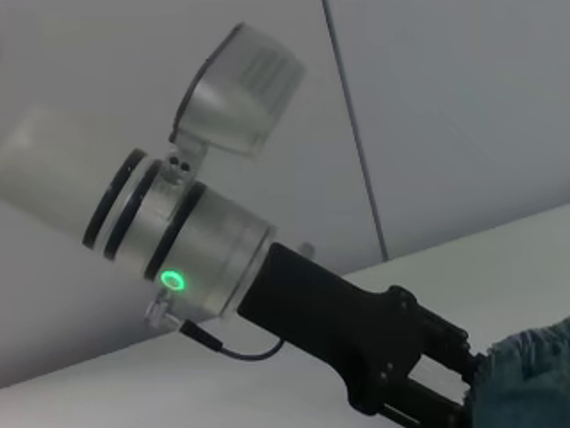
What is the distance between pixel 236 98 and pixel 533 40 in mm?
435

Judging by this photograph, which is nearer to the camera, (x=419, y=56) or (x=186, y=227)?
(x=186, y=227)

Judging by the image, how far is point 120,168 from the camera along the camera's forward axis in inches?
20.20

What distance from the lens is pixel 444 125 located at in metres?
0.873

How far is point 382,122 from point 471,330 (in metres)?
0.219

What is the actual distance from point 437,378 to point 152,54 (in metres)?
0.325

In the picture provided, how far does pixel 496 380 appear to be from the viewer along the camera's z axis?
570 millimetres

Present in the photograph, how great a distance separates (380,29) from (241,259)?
0.372m

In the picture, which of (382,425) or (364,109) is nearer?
(382,425)

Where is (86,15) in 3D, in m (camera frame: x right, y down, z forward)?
(-0.137, -0.138, 0.785)

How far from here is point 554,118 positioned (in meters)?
0.894

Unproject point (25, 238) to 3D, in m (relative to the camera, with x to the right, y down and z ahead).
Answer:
(-0.188, 0.018, 0.818)

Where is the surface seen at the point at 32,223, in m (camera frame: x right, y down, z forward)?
(-0.183, 0.008, 0.816)

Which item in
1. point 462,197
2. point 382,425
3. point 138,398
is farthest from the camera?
point 462,197

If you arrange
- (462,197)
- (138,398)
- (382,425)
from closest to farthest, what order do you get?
(382,425) → (138,398) → (462,197)

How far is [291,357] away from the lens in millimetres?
743

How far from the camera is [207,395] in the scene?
0.720 m

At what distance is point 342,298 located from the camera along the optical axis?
1.763 feet

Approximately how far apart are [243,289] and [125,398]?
263 millimetres

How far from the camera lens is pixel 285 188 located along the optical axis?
0.855 metres

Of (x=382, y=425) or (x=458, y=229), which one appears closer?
(x=382, y=425)

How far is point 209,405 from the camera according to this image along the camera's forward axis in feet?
2.308

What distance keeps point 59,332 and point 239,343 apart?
147 millimetres
